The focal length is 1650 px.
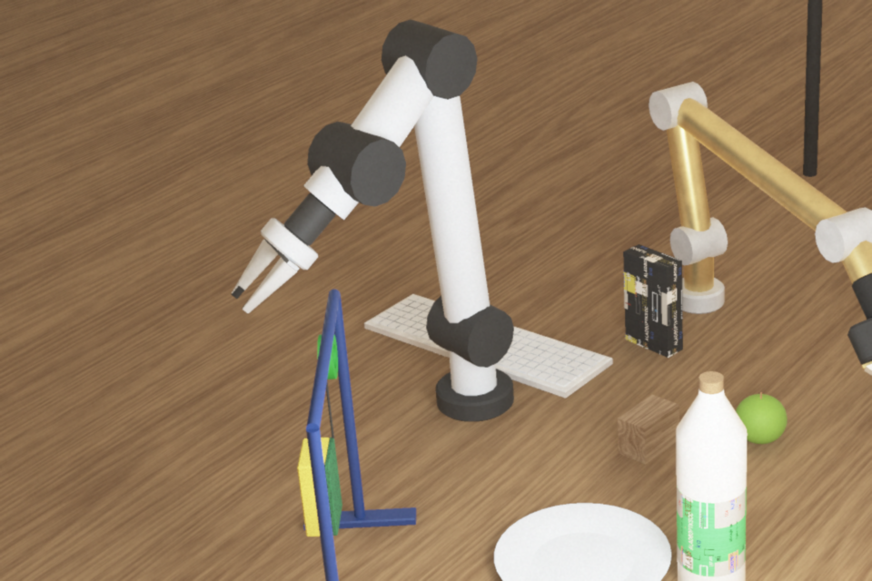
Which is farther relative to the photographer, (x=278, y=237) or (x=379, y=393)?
(x=379, y=393)

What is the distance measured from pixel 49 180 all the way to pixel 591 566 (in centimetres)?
185.3

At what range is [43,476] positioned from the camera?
2527 millimetres

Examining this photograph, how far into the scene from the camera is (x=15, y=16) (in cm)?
474.8

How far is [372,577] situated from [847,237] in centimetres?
85.2

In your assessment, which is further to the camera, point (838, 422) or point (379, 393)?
point (379, 393)

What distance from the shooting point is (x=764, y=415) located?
95.10 inches

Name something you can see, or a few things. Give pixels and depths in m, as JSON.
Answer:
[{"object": "block", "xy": [648, 428], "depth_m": 2.410}, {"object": "bottle", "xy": [711, 487], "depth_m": 2.053}]

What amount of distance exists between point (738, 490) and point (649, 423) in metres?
0.358

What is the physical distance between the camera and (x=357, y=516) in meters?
2.339

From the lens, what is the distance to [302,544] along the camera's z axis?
2.316 meters

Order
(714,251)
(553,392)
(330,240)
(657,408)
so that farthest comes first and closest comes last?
(330,240) > (714,251) > (553,392) > (657,408)

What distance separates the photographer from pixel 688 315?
283.3cm

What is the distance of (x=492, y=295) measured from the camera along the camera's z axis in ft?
9.694

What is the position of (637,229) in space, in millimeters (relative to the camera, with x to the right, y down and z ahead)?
(386, -118, 3157)

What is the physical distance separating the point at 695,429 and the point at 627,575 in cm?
26.6

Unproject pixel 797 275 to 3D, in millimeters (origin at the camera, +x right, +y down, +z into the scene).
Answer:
(646, -27, 2935)

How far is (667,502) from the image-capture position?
2.340 metres
